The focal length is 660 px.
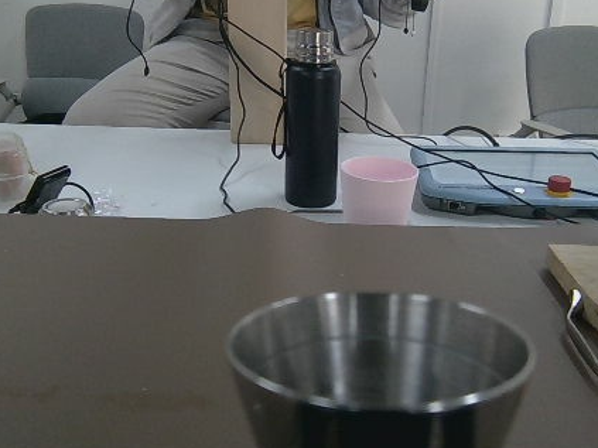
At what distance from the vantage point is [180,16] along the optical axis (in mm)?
1497

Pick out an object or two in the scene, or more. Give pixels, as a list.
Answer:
- small steel cup (379, 407)

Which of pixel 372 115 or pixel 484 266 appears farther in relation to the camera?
pixel 372 115

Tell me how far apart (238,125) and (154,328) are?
0.767 metres

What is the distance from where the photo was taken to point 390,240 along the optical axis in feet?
1.711

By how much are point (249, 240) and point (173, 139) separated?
2.267ft

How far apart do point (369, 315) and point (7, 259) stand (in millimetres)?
342

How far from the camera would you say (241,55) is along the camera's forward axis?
42.81 inches

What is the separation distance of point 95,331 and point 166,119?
3.363 ft

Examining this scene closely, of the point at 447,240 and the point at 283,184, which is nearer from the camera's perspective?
the point at 447,240

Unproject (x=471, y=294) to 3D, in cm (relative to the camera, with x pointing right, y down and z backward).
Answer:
(11.6, 4.8, -44.4)

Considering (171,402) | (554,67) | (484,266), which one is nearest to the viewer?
(171,402)

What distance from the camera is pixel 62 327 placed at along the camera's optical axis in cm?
39.8

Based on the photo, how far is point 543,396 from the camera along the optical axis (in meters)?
0.345

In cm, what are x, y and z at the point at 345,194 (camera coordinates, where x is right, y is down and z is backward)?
(4.5, -2.9, -63.7)

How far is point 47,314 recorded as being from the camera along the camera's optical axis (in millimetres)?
411

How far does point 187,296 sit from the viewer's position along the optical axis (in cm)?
43.4

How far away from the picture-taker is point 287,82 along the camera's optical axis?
83.1 cm
